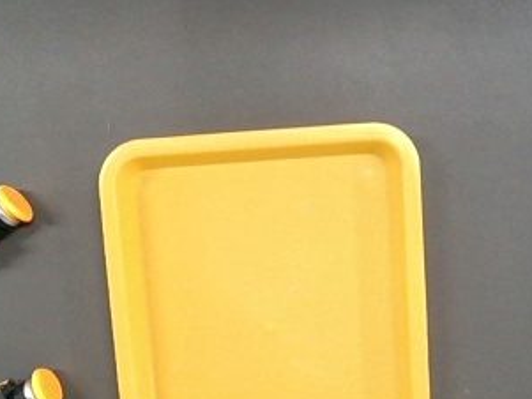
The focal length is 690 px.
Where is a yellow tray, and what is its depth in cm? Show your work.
Pixel: (264, 251)
Edge pixels: (113, 333), (424, 315)
Span in the image = √((424 − 113)² + (333 − 315)²) = 312 px
True span ≈ 26.3 cm
Distance from the camera = focal length × true span / span in the image = 690 × 26.3 / 312 = 58.2 cm
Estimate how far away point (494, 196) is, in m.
0.58
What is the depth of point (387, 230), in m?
0.59
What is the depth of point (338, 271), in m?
0.60
